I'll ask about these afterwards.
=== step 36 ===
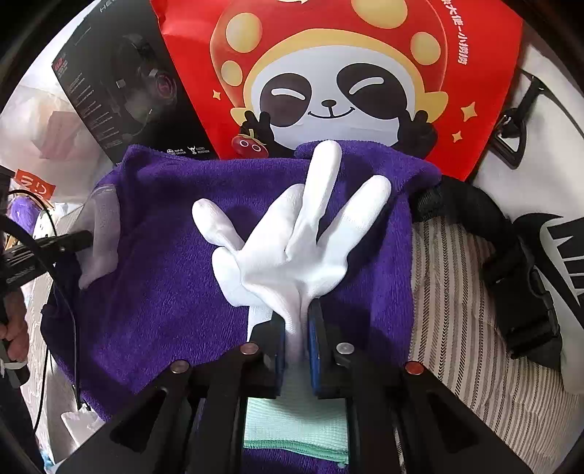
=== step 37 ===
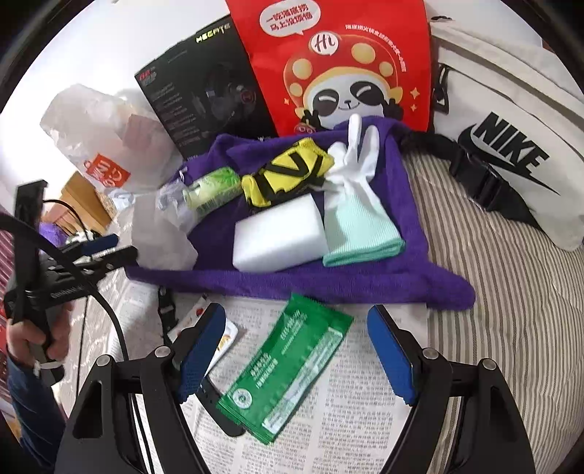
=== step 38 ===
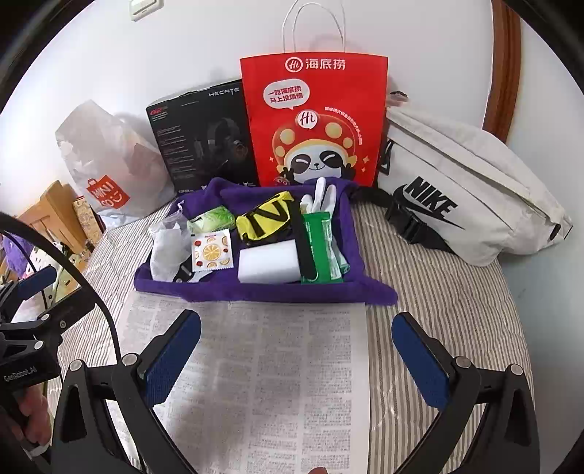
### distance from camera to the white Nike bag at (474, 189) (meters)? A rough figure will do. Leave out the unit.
0.24

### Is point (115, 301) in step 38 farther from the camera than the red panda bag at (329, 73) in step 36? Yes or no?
Yes

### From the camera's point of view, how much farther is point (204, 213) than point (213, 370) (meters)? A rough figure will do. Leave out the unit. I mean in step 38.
0.13

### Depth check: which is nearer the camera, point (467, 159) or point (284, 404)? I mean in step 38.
point (284, 404)

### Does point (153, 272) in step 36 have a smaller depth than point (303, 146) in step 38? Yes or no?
Yes

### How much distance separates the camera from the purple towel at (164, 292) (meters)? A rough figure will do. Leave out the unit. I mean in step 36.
0.15

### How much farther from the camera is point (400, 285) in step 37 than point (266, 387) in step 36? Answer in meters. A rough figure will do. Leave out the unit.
0.08

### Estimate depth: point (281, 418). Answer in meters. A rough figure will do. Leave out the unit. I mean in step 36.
0.08

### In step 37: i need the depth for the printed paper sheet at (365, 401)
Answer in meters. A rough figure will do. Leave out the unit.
0.13

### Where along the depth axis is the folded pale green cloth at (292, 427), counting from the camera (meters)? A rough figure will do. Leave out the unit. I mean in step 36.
0.08

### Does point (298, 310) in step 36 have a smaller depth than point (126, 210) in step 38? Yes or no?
Yes

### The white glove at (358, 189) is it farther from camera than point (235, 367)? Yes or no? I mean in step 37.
Yes

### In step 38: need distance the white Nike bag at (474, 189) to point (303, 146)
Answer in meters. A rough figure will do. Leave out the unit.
0.29

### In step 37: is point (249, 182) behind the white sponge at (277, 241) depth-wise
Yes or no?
Yes

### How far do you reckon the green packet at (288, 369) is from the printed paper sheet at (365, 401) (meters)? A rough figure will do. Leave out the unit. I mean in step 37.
0.06

